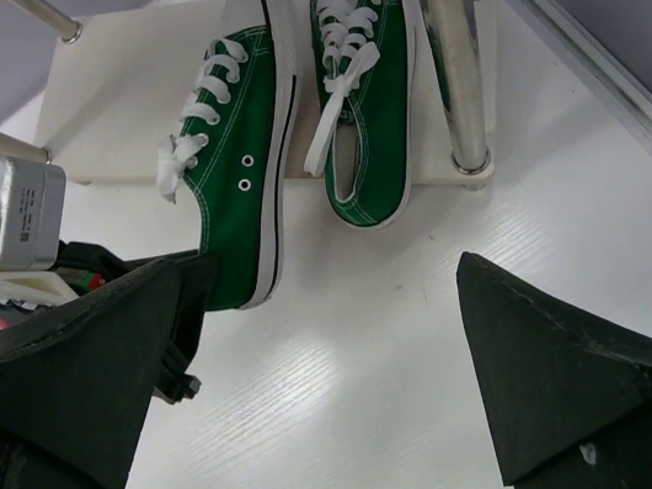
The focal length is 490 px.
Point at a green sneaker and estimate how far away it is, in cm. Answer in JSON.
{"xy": [228, 150], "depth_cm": 34.0}
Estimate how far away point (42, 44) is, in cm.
60.1
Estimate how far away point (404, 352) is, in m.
0.437
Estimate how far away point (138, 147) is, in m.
0.500
